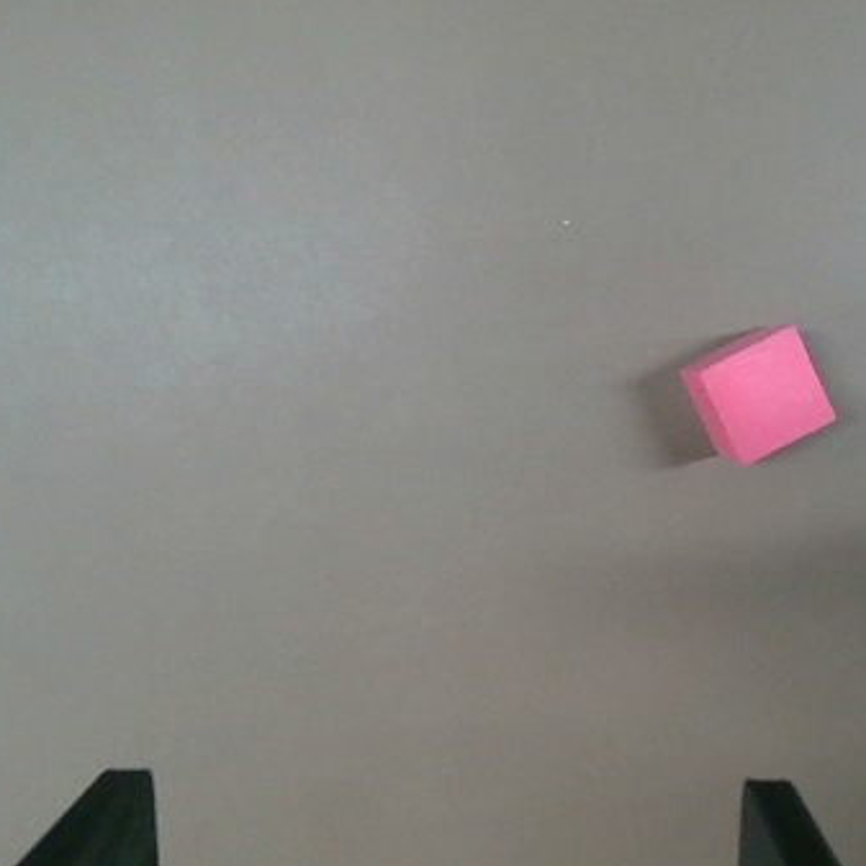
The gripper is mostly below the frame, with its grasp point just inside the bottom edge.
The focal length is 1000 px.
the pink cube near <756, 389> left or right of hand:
right
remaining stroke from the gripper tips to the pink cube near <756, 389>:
39.8cm
